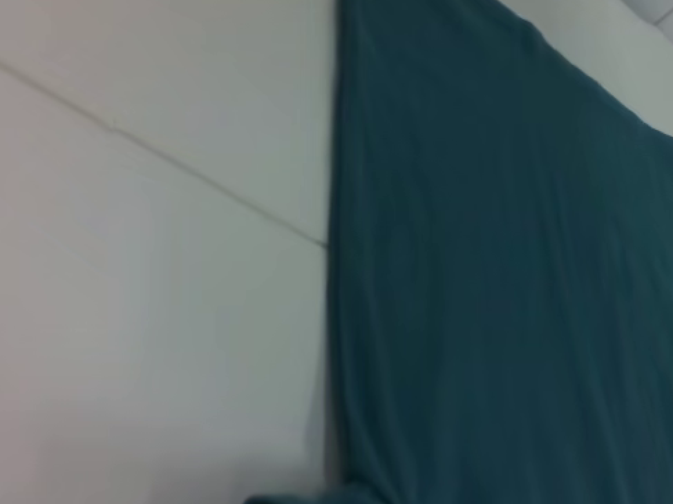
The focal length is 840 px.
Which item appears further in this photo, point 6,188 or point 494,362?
point 494,362

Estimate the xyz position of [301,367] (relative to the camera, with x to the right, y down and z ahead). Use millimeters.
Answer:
(-13, 42, 304)

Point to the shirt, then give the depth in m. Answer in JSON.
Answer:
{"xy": [558, 293], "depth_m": 0.455}

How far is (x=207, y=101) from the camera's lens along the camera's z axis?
0.35 metres

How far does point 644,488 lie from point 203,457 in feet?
0.82

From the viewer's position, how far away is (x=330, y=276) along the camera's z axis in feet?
1.11

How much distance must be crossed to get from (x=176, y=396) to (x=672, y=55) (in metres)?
0.79

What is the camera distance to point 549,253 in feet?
1.55

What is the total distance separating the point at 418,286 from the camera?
372 mm

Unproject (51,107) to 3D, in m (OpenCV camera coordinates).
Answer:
(-0.096, -0.049, 0.292)

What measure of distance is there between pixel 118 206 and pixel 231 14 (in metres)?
0.14

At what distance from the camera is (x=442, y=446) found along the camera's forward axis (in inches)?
12.73

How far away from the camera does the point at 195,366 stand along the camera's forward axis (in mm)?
273

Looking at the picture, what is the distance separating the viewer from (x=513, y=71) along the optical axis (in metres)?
0.57

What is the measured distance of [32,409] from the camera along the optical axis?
23.1 centimetres

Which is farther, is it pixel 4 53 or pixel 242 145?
pixel 242 145

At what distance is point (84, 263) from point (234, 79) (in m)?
0.13

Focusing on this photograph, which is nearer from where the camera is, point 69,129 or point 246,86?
point 69,129
